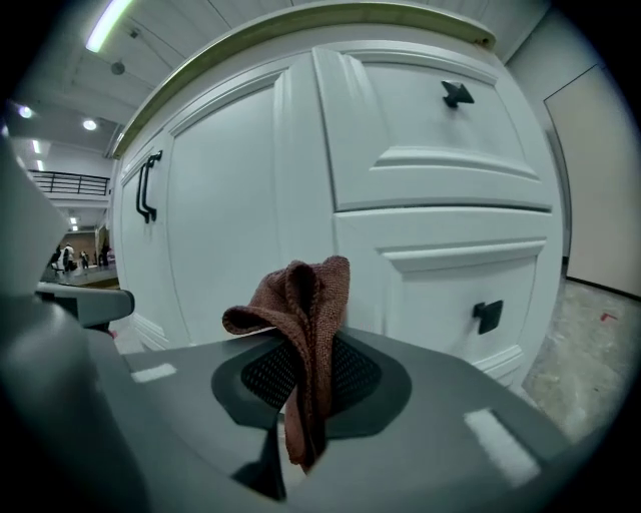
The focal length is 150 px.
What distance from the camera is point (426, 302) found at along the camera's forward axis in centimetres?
11.1

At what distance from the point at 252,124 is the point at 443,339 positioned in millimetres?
294

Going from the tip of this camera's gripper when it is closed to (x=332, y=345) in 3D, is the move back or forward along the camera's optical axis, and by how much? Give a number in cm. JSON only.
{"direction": "back", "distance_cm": 1.9}

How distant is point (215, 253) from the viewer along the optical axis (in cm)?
14.9

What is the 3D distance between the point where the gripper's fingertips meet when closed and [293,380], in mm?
42

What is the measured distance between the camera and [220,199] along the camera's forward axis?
0.142 meters

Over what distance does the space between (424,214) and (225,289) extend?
8.03 inches

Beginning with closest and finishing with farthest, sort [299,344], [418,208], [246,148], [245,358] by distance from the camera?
[245,358], [299,344], [418,208], [246,148]

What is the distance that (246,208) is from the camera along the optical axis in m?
0.136

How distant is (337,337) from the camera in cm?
8.4

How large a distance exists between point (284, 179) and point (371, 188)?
7.4 cm

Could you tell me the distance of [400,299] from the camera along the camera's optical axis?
0.115 m

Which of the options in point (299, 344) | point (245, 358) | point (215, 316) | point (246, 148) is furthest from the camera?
point (215, 316)

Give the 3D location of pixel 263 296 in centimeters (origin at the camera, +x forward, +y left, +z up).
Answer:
(11.2, 4.4, -3.5)

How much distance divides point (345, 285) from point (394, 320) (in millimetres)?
65

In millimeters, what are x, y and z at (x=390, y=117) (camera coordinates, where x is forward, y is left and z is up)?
(101, -62, 119)

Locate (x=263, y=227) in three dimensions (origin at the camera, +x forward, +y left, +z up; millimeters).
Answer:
(134, 51, 22)

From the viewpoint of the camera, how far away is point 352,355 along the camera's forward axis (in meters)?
0.070

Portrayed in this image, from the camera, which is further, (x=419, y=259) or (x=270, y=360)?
(x=419, y=259)

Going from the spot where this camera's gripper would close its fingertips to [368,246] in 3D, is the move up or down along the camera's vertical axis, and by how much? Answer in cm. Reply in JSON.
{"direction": "up", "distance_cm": 5.7}

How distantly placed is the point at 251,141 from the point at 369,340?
7.77 inches

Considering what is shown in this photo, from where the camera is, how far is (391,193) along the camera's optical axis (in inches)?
4.21

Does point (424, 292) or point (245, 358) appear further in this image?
point (424, 292)

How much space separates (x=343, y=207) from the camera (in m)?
0.116

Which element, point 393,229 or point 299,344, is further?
point 393,229

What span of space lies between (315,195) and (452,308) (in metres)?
0.158

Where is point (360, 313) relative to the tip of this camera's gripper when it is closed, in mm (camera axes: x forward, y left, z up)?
(17, -42, 0)
